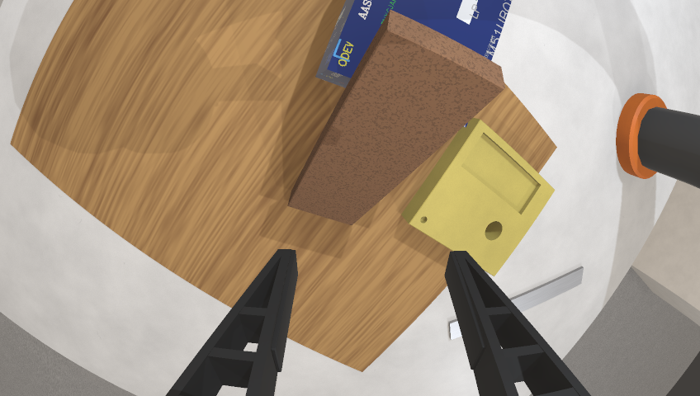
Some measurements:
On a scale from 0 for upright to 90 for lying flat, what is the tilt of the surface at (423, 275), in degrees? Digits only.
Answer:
90
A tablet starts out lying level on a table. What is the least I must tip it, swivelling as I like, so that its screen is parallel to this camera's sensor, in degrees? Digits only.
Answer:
20
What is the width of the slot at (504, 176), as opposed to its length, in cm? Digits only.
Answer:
3
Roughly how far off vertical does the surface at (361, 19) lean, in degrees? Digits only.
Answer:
90
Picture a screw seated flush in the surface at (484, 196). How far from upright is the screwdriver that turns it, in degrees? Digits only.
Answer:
0
